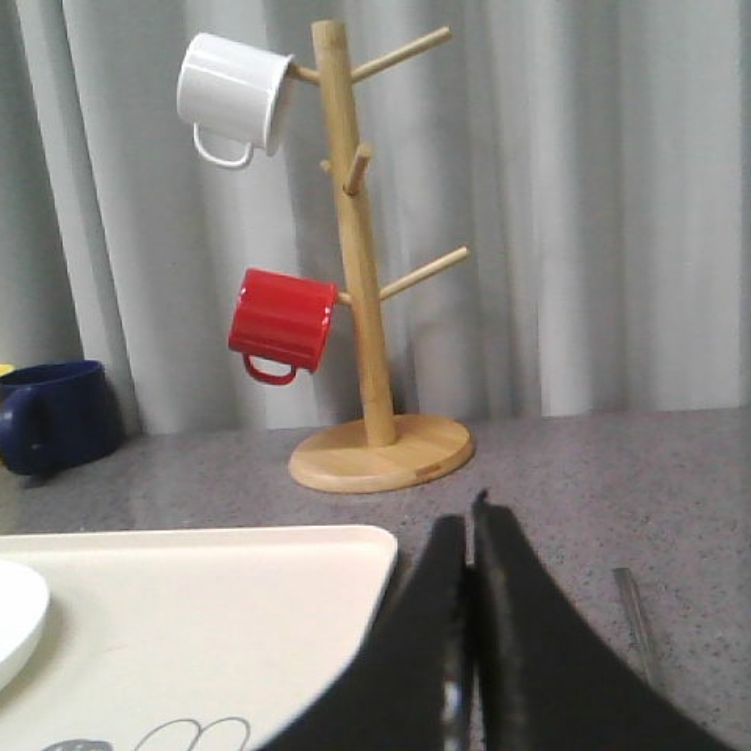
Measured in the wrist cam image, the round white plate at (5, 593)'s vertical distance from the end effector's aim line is 21.2 centimetres down.
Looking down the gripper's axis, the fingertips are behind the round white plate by 26.9 centimetres.
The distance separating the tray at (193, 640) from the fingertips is 33.6 centimetres.
